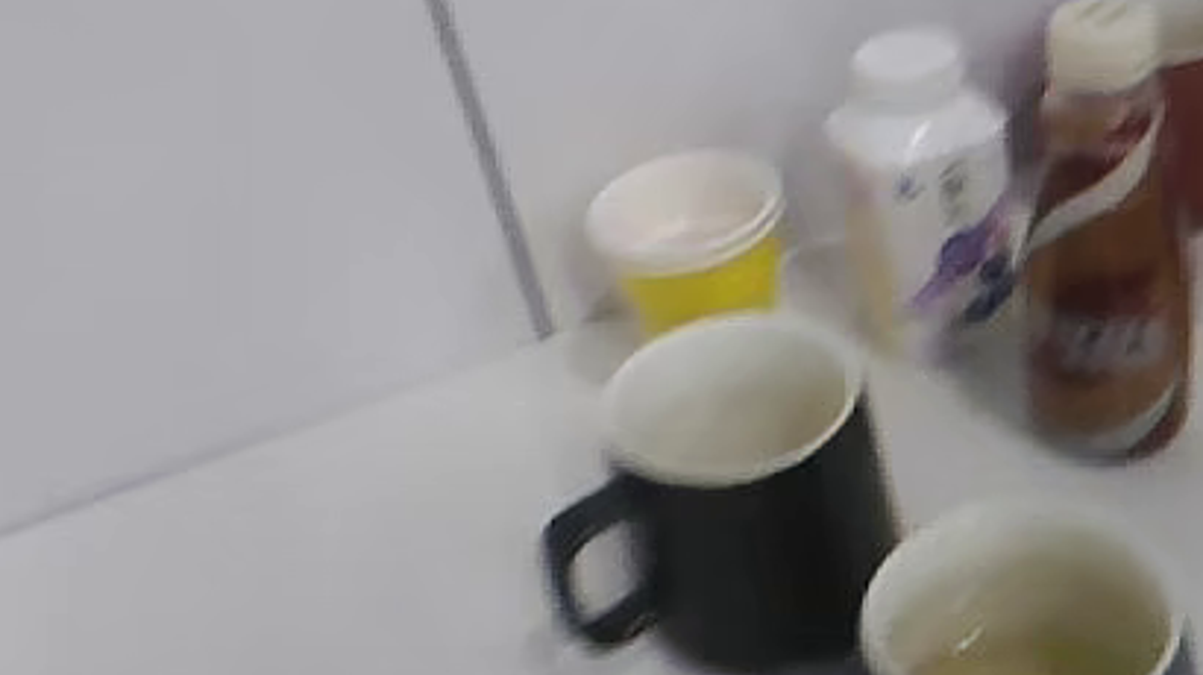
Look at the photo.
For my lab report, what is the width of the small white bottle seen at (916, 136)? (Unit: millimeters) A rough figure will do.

Side to side, the width of the small white bottle seen at (916, 136) is about 59 mm.

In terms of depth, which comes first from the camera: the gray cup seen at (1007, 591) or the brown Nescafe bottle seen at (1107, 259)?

Of the gray cup seen at (1007, 591) and the brown Nescafe bottle seen at (1107, 259), the shallower in depth is the gray cup.

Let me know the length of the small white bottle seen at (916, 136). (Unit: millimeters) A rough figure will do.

Taking its longest dimension, the small white bottle seen at (916, 136) measures about 116 mm.

